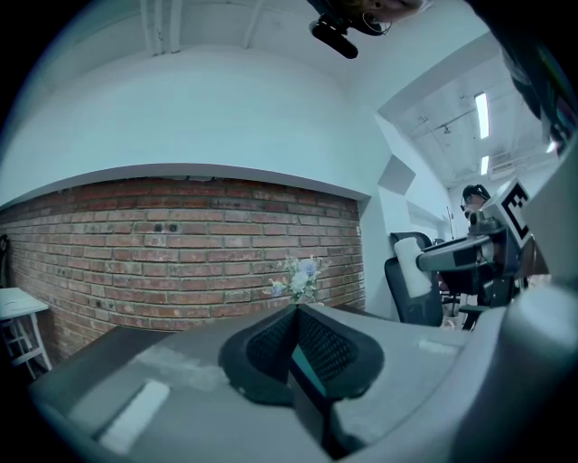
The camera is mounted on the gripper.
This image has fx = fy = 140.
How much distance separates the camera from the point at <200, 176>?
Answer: 531 millimeters
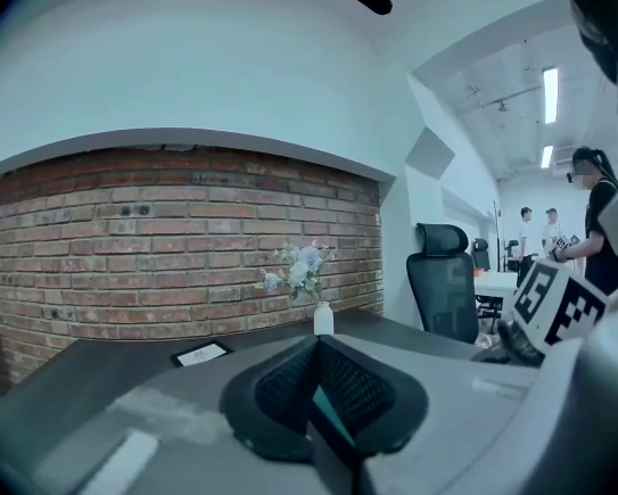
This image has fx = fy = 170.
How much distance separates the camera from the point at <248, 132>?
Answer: 465 millimeters
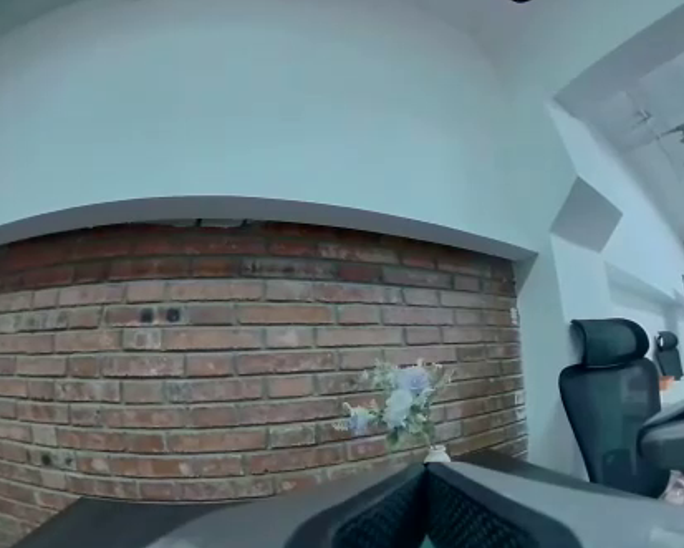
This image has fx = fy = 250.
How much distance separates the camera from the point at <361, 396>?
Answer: 572 millimeters
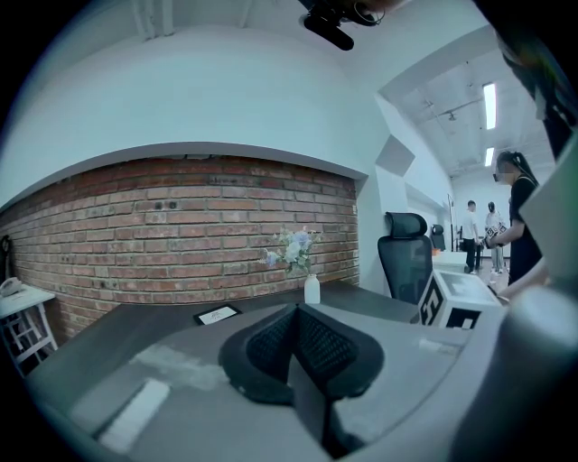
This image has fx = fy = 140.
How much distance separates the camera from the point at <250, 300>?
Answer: 555 millimeters
